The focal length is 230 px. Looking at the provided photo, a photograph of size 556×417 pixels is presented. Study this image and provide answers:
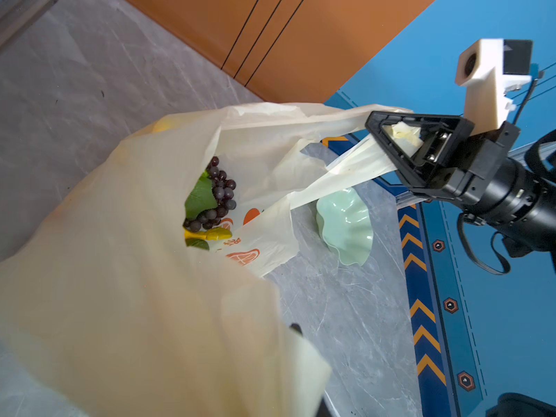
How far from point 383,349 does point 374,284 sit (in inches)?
6.55

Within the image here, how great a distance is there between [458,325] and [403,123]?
81.1 cm

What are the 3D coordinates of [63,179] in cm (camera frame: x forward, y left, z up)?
(36.1, 31.8, 4.0)

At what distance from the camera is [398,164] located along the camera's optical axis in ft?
0.731

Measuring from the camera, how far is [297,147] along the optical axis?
0.252 m

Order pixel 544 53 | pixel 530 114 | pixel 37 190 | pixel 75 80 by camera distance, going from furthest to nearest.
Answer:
pixel 530 114, pixel 544 53, pixel 75 80, pixel 37 190

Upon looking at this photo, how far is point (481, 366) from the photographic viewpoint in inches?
25.91

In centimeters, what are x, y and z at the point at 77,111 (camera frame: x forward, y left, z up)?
(39.6, 32.8, 14.9)

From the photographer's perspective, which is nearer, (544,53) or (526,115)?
(544,53)

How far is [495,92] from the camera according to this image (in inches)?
7.69

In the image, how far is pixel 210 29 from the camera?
0.555m

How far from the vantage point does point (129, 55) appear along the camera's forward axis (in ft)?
1.562

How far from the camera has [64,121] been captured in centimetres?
38.2

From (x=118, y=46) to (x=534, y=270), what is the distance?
3.792 ft

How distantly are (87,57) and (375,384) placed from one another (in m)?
0.922

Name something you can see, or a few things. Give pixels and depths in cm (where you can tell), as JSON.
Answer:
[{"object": "dish", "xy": [345, 228], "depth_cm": 71.4}, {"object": "grapes", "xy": [219, 191]}]

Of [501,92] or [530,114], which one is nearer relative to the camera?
[501,92]

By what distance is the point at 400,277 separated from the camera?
32.46 inches
